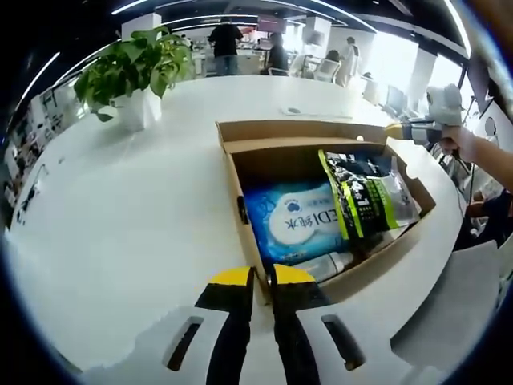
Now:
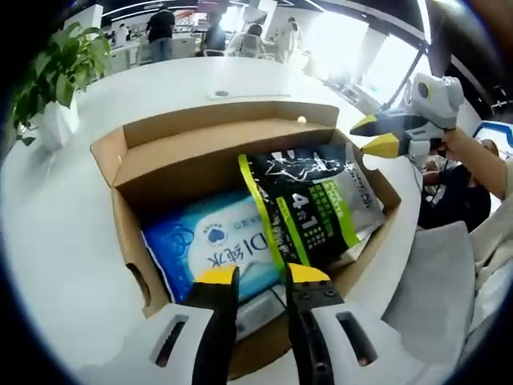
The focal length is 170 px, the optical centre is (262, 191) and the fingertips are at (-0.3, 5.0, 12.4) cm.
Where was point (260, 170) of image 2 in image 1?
[331, 162]
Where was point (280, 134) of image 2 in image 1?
[346, 142]
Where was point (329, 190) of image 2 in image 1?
[377, 185]
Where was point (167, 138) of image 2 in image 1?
[254, 138]
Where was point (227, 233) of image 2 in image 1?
[301, 206]
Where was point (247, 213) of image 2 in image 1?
[317, 196]
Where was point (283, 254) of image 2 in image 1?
[345, 219]
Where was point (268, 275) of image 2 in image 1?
[328, 242]
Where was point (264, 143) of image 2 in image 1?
[335, 146]
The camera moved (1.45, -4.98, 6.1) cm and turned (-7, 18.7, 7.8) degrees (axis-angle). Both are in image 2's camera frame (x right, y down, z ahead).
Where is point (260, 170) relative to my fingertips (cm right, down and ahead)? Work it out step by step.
Match in image 1: (331, 162)
Lens distortion: too large to triangulate
Estimated depth ≈ 15.3 cm
Right of the camera = (x − centre x) × depth ÷ focal length = (260 − 262) × 15.3 ÷ 170 = -0.2 cm
Down from the camera = (y − centre y) × depth ÷ focal length = (170 − 191) × 15.3 ÷ 170 = -1.9 cm
Offset = (right, down, depth) − fingertips = (-0.2, -1.9, 15.3) − (-0.3, 5.0, 12.4) = (0.1, -6.9, 2.9) cm
Between the fingers? no
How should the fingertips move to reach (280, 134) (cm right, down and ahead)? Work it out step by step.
Match in image 1: (346, 142)
Lens distortion: too large to triangulate
Estimated depth ≈ 18.2 cm
Right of the camera ≈ 2.1 cm
Down from the camera ≈ -6.4 cm
Offset = (right, down, depth) − fingertips = (2.1, -6.4, 18.2) − (-0.3, 5.0, 12.4) = (2.4, -11.4, 5.8) cm
Between the fingers? no
